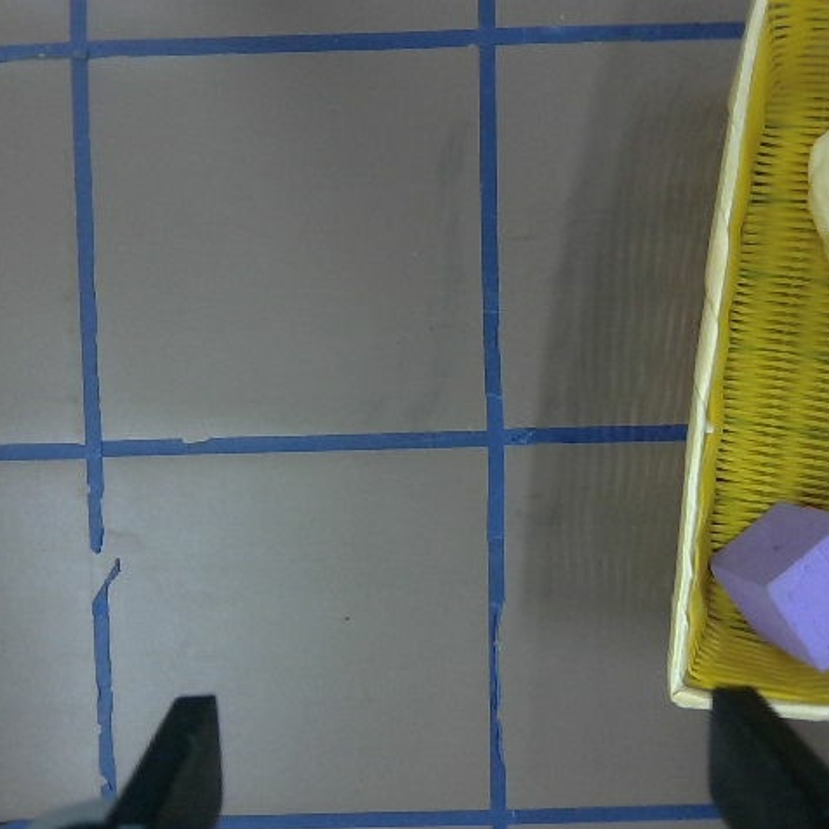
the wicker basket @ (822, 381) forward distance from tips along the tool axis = 32.7 cm
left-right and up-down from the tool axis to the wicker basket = 24.1 cm right, 4.9 cm up
